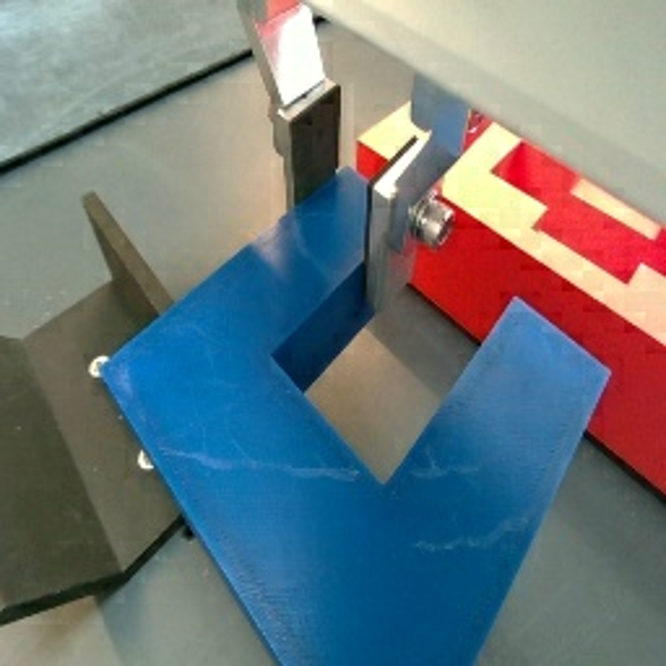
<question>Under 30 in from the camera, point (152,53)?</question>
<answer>Yes</answer>
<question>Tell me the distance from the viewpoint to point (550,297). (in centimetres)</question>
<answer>Approx. 17.3 cm</answer>
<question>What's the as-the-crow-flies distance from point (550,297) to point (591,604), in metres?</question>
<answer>Approx. 0.091 m</answer>
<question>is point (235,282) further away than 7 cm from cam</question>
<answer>Yes</answer>
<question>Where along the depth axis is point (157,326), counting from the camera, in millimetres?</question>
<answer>Approx. 123 mm</answer>
